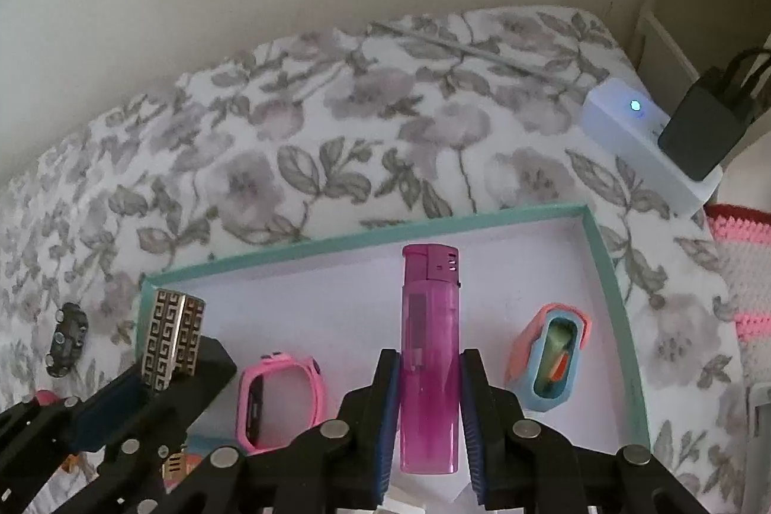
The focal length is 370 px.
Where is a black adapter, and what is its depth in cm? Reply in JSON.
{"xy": [705, 127], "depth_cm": 15.6}
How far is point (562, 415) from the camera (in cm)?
17.7
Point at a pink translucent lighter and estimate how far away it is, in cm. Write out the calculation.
Position in the image: (429, 321)
Opposite edges: (401, 359), (458, 359)
Size in the image = 458 - 401 = 57 px
Real size: about 1.9 cm
Distance from the camera = focal length * real size / size in the image = 370 * 1.9 / 57 = 12.3 cm
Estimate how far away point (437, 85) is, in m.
0.272
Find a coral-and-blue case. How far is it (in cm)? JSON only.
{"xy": [549, 362], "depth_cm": 12.7}
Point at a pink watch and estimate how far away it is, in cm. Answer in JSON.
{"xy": [277, 404], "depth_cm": 19.1}
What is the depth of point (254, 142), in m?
0.269
